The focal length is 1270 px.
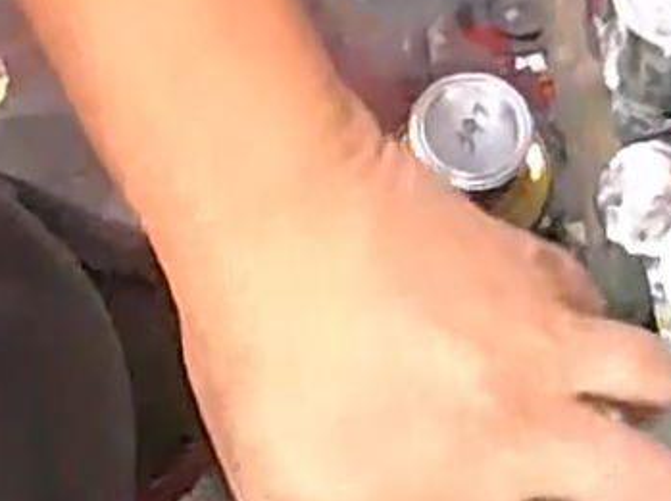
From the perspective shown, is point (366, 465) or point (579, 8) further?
point (579, 8)

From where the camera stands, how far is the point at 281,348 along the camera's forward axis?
323 mm

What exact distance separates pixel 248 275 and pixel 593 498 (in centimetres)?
10.4

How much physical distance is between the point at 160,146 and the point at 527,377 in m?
0.107

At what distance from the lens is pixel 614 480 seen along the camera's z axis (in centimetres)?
32.1

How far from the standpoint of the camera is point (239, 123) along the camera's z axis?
0.311 m

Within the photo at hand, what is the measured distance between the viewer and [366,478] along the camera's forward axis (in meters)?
0.320

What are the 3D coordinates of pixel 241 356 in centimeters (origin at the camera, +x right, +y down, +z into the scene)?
(-2.3, 2.6, 32.7)

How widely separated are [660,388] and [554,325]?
0.036 m

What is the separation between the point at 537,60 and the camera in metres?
1.528

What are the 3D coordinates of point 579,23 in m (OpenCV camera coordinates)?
(0.237, -0.221, 1.216)

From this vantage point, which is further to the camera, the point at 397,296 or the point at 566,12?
the point at 566,12

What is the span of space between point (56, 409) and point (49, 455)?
0.014m

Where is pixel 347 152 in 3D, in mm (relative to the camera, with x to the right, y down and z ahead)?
(3, -24, 315)

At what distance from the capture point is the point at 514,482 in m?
0.323

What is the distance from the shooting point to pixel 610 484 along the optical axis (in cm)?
32.2

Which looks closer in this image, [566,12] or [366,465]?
[366,465]

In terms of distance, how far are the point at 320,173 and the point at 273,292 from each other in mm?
32

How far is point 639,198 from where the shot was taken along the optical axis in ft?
2.716

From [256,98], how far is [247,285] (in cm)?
4.7

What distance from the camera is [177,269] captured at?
12.86 inches
